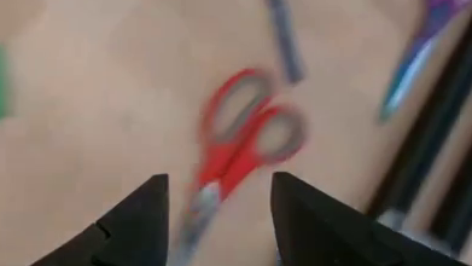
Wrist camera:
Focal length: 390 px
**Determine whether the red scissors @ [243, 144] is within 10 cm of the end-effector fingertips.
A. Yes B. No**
B. No

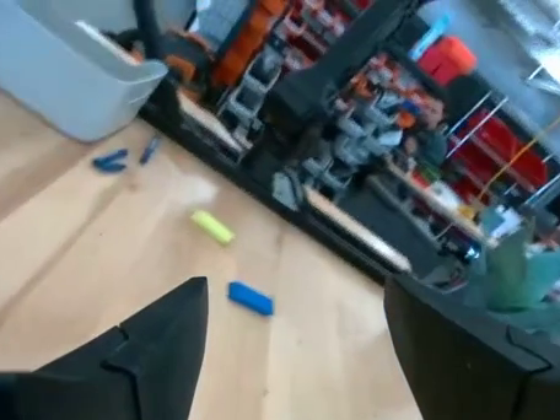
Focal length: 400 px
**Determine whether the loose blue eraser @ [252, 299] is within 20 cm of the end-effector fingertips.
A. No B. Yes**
A. No

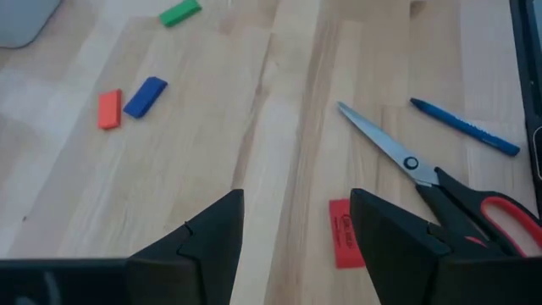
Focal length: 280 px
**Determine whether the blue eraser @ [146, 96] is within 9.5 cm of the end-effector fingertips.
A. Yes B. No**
B. No

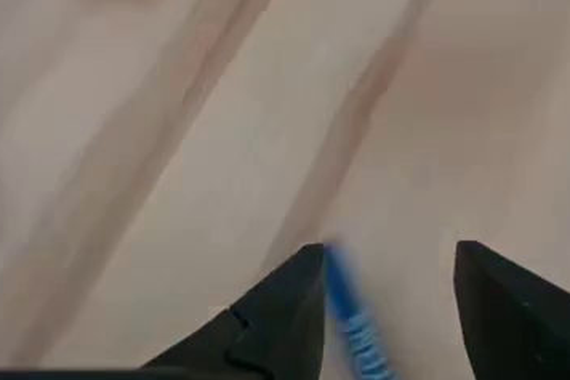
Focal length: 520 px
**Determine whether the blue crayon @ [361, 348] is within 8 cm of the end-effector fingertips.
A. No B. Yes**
B. Yes

